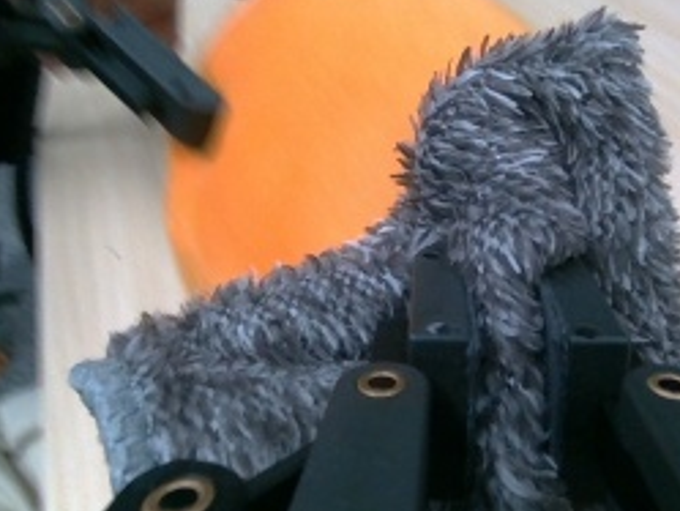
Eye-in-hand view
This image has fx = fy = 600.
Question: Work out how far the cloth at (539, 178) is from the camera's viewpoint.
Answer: About 8.8 cm from the camera.

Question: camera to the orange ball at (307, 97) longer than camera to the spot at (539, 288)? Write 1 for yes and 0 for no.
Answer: 1

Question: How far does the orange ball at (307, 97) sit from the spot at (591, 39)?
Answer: It comes to 8.0 cm.

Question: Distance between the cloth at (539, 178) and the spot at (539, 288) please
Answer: It comes to 1.7 cm.

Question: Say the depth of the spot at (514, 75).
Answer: About 9.1 cm.

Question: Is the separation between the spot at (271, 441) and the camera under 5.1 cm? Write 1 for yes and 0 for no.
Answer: 0

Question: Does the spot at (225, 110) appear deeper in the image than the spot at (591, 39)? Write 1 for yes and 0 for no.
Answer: 1

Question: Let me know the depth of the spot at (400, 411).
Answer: About 6.5 cm.

